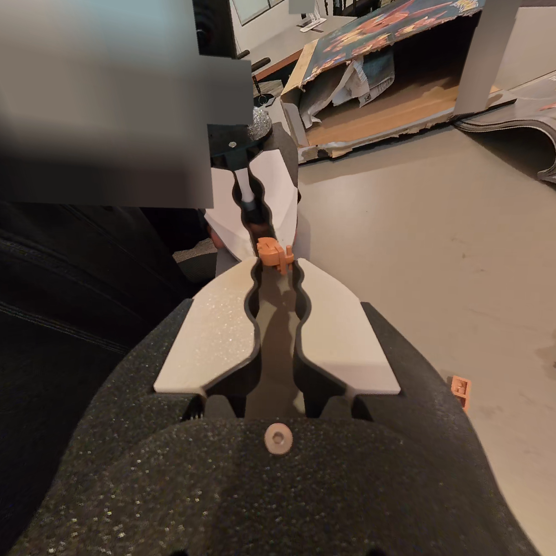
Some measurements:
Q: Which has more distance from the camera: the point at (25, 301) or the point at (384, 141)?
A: point at (384, 141)
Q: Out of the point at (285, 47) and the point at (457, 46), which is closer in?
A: point at (457, 46)
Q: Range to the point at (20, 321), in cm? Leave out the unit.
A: 12.3
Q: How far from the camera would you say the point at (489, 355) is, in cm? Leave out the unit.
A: 13.7
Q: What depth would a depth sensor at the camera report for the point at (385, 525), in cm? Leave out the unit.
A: 3.9
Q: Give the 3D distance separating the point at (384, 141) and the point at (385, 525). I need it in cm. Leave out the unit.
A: 37.0
